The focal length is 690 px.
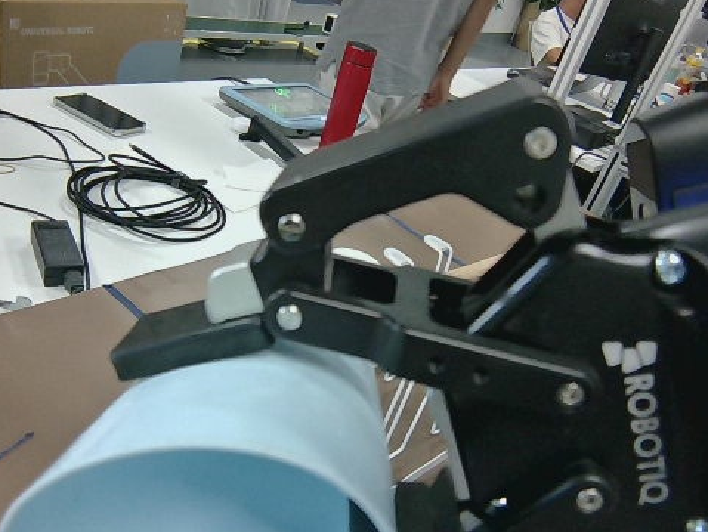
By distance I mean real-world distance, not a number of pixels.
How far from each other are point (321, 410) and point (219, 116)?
134.8 cm

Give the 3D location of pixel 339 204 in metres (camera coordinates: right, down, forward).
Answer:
(-0.003, -0.012, 0.129)

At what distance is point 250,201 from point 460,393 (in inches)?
40.33

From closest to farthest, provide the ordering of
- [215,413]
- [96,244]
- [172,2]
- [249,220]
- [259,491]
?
[215,413], [259,491], [96,244], [249,220], [172,2]

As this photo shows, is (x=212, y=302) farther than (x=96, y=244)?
No

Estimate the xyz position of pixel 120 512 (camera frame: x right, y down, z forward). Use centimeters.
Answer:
(-5.2, 5.5, 15.1)

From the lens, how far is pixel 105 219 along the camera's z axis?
96.4 cm

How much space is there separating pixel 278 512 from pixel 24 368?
49.8 centimetres

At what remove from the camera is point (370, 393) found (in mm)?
166

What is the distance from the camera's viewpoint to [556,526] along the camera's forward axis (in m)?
0.141

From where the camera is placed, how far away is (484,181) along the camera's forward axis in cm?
12.6

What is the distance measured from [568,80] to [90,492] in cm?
126.4

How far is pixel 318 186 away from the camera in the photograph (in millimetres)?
128

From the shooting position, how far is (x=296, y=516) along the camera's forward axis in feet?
0.573

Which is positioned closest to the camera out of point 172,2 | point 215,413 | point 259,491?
point 215,413

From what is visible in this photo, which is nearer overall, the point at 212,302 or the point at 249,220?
the point at 212,302

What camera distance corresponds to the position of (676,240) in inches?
5.14

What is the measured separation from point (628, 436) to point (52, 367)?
1.868 feet

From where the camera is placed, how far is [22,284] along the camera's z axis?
2.630 ft

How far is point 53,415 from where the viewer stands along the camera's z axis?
559mm

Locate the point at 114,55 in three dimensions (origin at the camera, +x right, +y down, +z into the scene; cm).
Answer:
(-103.7, -91.2, 297.2)

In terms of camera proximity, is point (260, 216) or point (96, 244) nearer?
point (260, 216)
